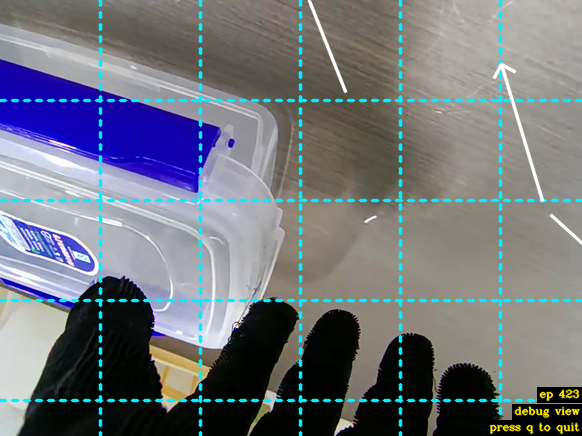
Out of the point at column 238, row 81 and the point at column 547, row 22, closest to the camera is the point at column 547, row 22.
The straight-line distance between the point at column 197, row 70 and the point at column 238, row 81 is 1.9 centimeters.
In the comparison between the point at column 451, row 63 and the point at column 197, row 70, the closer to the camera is the point at column 451, row 63.
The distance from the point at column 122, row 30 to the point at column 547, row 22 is 15.7 centimeters.
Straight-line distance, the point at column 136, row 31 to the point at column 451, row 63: 12.6 centimeters.
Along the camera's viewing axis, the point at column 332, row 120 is 16.7 centimeters out.
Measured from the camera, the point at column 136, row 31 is 15.4 centimeters away.
